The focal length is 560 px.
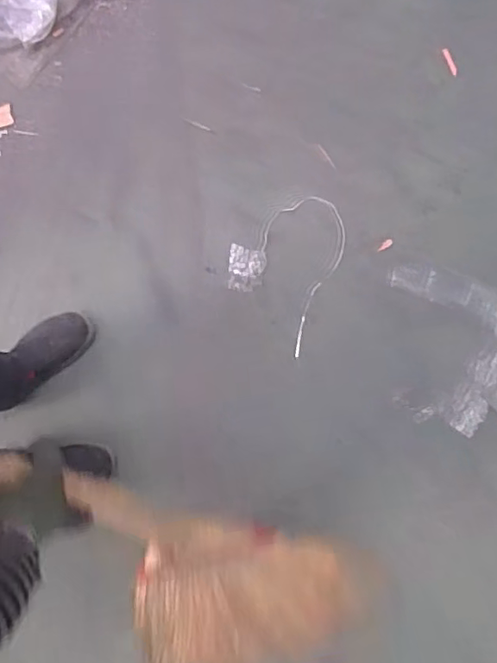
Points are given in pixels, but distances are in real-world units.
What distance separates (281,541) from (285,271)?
1.713 ft

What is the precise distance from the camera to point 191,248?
1.21 m

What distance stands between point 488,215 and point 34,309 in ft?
3.27

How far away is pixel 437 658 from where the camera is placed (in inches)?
43.93

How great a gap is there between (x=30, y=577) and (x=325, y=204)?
93.4 centimetres

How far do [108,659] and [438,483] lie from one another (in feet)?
2.30

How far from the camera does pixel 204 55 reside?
4.090 feet

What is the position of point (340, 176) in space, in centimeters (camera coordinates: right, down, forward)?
(20.3, -34.3, 121.7)

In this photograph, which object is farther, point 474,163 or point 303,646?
point 474,163

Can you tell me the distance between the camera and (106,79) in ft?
4.03

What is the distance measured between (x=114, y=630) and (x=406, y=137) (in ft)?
3.81

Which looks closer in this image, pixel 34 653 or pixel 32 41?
pixel 34 653

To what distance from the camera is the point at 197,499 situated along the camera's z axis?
44.33 inches

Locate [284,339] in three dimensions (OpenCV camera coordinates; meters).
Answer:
(0.074, 0.014, 1.183)

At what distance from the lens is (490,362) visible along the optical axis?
118.3cm

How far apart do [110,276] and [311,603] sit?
73.8 centimetres

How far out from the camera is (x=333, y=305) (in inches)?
47.37

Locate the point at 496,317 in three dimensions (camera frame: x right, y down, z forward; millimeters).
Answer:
(523, -33, 1197)

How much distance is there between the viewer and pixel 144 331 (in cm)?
119.3

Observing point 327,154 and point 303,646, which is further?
point 327,154

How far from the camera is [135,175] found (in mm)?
1210
